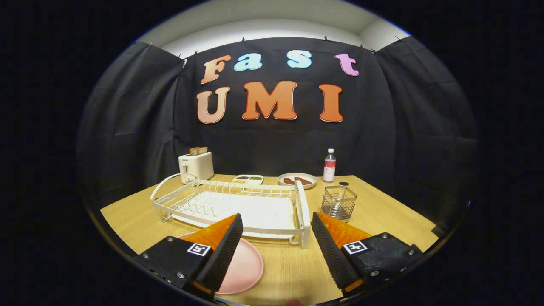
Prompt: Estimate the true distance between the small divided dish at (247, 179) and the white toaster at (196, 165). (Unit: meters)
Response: 0.268

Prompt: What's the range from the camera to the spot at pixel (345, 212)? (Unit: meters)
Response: 0.290

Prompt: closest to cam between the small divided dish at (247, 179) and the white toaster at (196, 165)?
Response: white toaster

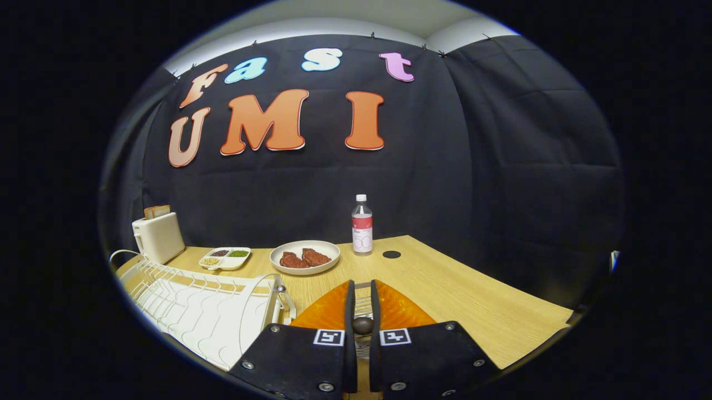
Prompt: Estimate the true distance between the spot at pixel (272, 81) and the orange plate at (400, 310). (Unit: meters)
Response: 0.858

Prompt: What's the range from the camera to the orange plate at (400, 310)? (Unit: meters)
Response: 0.092

